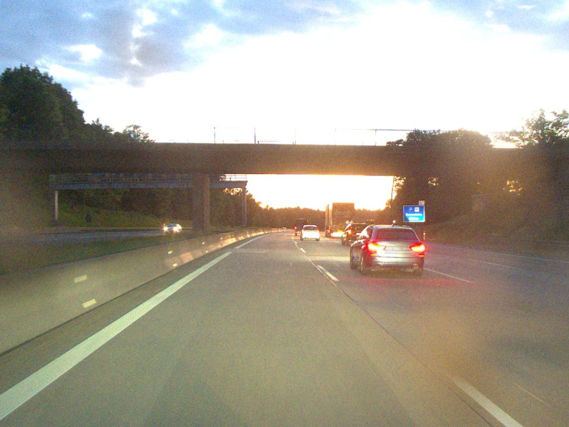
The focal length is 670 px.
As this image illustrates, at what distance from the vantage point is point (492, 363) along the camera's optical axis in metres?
7.35

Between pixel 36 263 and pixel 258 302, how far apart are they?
13.5 feet

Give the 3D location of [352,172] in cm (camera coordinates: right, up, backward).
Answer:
(494, 282, -4885)

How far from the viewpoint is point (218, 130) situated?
43.9 meters

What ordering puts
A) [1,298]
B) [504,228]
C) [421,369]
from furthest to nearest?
[504,228], [1,298], [421,369]

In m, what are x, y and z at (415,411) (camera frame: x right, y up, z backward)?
(1.06, -1.53, -5.44)

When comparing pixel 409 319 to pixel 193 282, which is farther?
pixel 193 282

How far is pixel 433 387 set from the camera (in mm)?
6158

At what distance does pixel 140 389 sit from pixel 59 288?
15.6 ft

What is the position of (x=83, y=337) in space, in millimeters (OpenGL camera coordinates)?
(-2547, -1500, -8448)

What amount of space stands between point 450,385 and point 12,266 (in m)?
6.62

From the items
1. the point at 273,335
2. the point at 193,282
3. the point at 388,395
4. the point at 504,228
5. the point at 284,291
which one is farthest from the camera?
the point at 504,228

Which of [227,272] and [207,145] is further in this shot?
[207,145]

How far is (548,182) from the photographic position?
4628cm

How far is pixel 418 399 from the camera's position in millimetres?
5807

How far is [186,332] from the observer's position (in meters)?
9.14

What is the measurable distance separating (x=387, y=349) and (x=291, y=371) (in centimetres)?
168

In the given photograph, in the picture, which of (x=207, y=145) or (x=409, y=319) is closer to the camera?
(x=409, y=319)

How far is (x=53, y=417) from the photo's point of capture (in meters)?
5.13

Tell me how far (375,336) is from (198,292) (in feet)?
19.6

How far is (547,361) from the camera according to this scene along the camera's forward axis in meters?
7.36

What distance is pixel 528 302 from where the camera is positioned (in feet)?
43.2

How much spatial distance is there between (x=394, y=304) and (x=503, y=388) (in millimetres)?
6204
